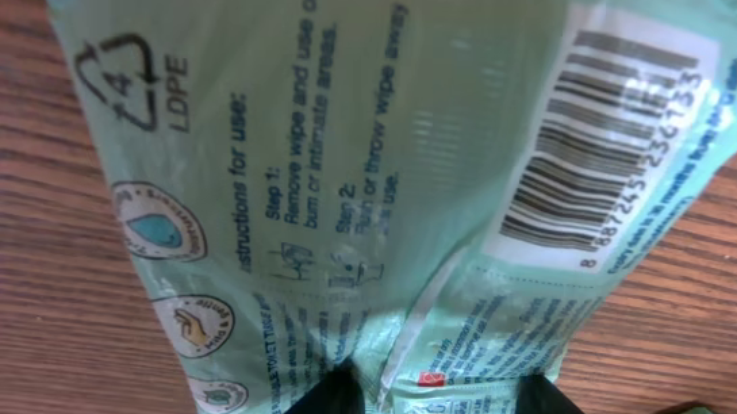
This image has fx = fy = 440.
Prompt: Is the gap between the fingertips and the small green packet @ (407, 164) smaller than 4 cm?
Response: no

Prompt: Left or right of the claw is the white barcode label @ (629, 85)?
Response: right

